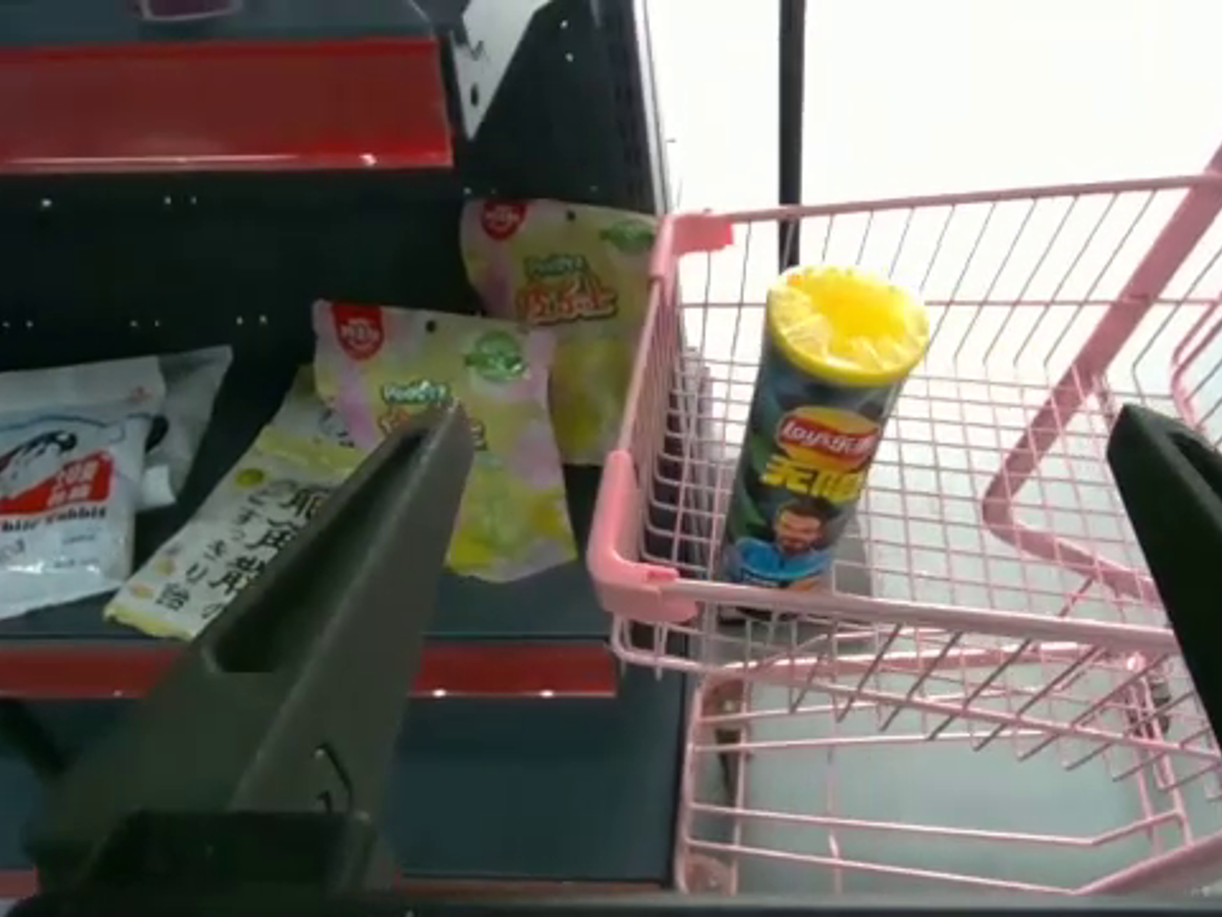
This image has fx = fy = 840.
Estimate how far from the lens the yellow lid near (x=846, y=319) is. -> Looks like 14 inches.
